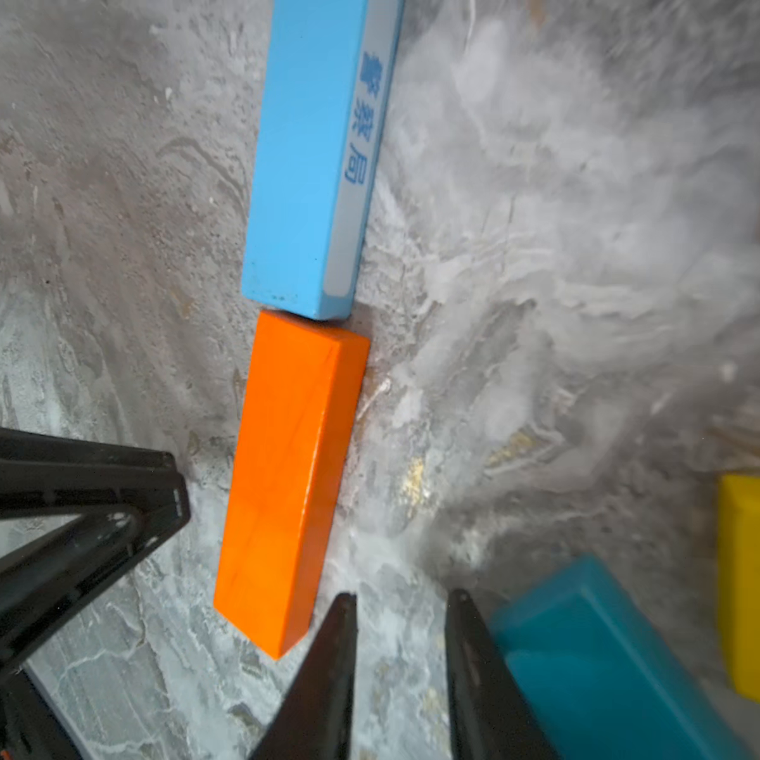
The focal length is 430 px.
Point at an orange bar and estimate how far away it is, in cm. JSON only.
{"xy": [309, 357], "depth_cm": 10.4}
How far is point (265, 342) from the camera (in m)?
0.110
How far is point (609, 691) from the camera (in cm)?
7.4
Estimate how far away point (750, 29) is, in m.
0.070
